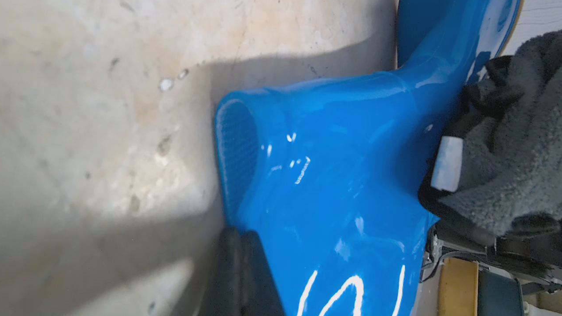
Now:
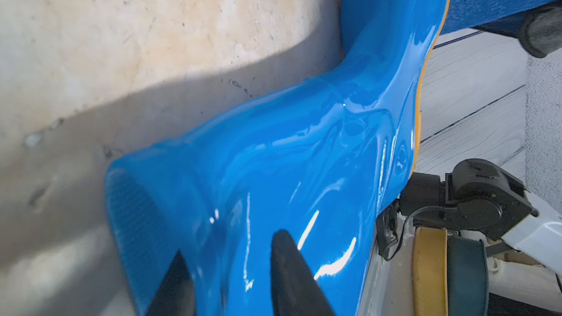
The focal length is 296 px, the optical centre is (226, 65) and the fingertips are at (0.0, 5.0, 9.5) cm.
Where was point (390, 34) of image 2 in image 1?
[460, 36]
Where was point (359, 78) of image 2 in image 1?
[430, 78]
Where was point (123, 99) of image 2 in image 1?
[231, 63]
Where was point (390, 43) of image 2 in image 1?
[459, 45]
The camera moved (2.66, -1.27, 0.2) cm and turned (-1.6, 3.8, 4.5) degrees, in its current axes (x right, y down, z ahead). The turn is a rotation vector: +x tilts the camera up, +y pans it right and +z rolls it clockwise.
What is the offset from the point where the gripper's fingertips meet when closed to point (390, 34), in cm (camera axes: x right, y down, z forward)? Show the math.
Same point in image 1: (460, 36)
Lens distortion: small
Corrected for the turn = (460, 36) rotated by (1.6, -3.8, -4.5) degrees = (427, 12)
Shift in x = 427 − 390 = 37 px
Pixels from centre = 427 − 226 = 201 px
Depth = (focal length × move right − pixels from centre × move ahead) ÷ shift = (296 × 2.66 − 201 × 0.2) ÷ 37 = (787.36 − 40.2) ÷ 37 = 747.16 ÷ 37 = 20.2 cm
Right of the camera = (x − centre x) × depth ÷ focal length = (390 − 226) × 20.2 ÷ 296 = 11.2 cm
Down from the camera = (y − centre y) × depth ÷ focal length = (34 − 65) × 20.2 ÷ 296 = -2.1 cm
From the fingertips = (right, down, depth) − fingertips = (11.2, -2.1, 20.2) − (0.0, 5.0, 9.5) = (11.2, -7.1, 10.7) cm
Between the fingers? no
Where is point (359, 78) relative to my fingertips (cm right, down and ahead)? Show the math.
Same point in image 1: (430, 78)
Lens distortion: small
Corrected for the turn = (430, 78) rotated by (1.6, -3.8, -4.5) degrees = (402, 55)
Shift in x = 402 − 359 = 43 px
Pixels from centre = 402 − 226 = 176 px
Depth = (focal length × move right − pixels from centre × move ahead) ÷ shift = (296 × 2.66 − 176 × 0.2) ÷ 43 = (787.36 − 35.2) ÷ 43 = 752.16 ÷ 43 = 17.5 cm
Right of the camera = (x − centre x) × depth ÷ focal length = (359 − 226) × 17.5 ÷ 296 = 7.9 cm
Down from the camera = (y − centre y) × depth ÷ focal length = (78 − 65) × 17.5 ÷ 296 = 0.8 cm
From the fingertips = (right, down, depth) − fingertips = (7.9, 0.8, 17.5) − (0.0, 5.0, 9.5) = (7.9, -4.2, 8.0) cm
Between the fingers? no
